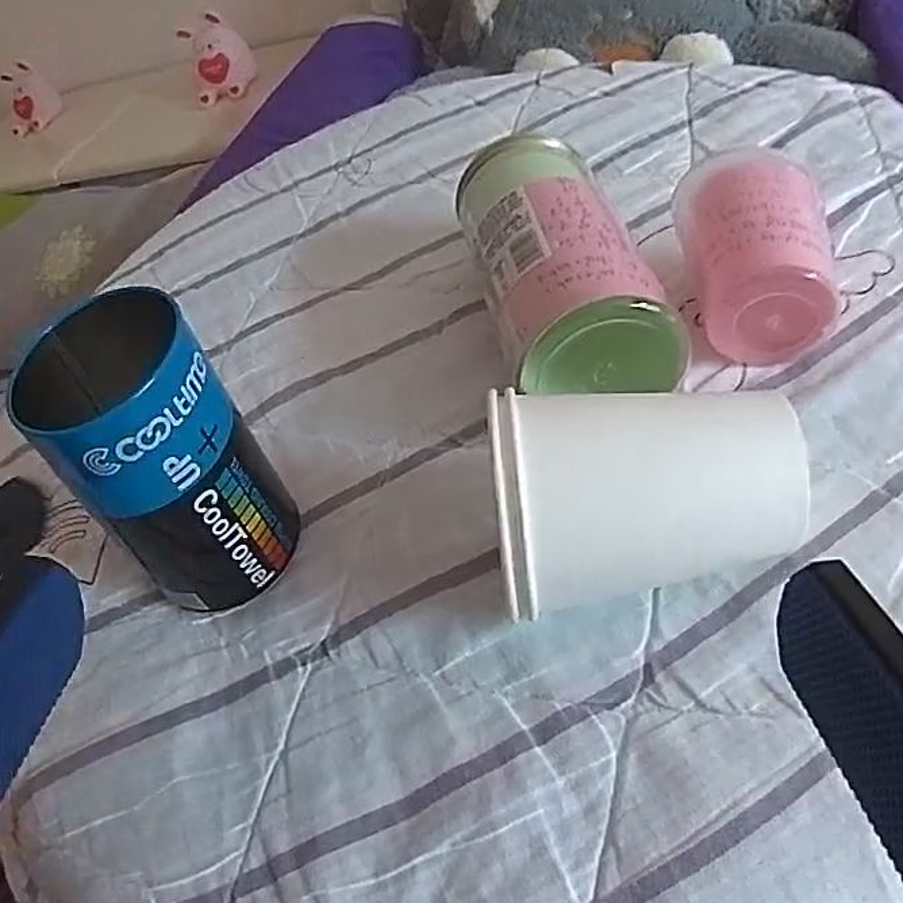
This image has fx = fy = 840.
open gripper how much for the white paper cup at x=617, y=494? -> 5.6 centimetres
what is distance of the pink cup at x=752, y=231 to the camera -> 29.6 centimetres
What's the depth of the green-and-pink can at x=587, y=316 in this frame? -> 27.9 centimetres
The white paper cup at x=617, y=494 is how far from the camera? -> 22.2 centimetres
